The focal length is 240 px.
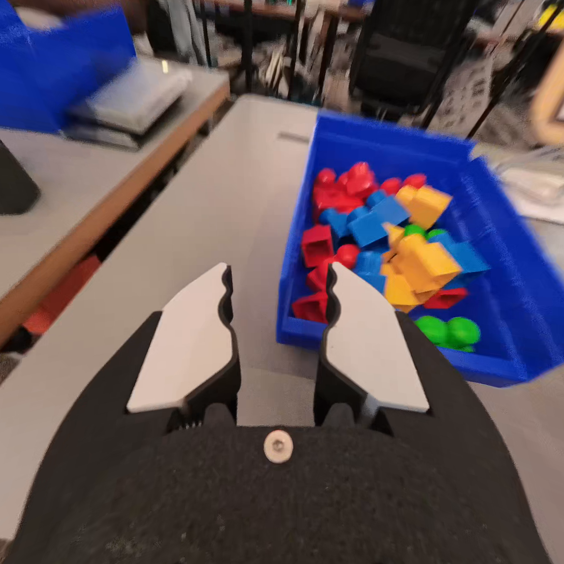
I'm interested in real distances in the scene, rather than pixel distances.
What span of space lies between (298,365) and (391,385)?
0.169m

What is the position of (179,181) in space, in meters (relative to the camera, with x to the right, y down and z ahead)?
(-0.157, -0.154, 0.364)

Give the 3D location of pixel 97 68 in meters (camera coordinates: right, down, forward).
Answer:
(-0.304, -0.352, 0.391)

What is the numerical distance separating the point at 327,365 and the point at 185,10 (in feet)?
4.080

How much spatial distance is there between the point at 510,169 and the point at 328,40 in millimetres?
2148

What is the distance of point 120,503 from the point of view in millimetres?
41

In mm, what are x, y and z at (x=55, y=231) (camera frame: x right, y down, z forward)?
(-239, -53, 250)

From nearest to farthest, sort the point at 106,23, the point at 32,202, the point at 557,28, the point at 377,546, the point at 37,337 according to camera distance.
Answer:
1. the point at 377,546
2. the point at 32,202
3. the point at 106,23
4. the point at 37,337
5. the point at 557,28

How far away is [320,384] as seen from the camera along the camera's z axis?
76 mm

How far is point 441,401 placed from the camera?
0.199 feet

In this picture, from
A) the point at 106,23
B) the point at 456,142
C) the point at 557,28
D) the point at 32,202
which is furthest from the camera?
the point at 557,28

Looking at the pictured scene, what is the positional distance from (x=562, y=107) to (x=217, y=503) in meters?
0.509

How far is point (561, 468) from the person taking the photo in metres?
0.199

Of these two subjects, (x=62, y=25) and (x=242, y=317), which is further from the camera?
(x=62, y=25)

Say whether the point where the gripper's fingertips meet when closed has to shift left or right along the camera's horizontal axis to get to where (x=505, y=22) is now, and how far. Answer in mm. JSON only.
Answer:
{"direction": "right", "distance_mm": 3650}

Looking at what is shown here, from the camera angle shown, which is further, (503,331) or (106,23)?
(106,23)

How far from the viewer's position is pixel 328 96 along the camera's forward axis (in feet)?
8.651

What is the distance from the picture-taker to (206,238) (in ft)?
0.999

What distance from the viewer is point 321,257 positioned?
26.6 centimetres

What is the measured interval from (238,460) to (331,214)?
11.11 inches

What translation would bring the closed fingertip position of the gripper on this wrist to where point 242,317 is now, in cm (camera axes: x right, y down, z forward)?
(-4.0, 4.7, 10.4)

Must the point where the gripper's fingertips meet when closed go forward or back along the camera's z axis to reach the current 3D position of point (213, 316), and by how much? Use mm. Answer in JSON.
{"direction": "back", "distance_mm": 55}

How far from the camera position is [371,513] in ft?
0.133

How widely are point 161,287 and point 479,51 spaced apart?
2687 mm

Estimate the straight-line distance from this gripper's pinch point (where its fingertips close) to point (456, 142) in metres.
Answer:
0.327

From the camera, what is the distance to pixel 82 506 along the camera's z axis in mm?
41

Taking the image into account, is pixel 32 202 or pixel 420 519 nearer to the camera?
pixel 420 519
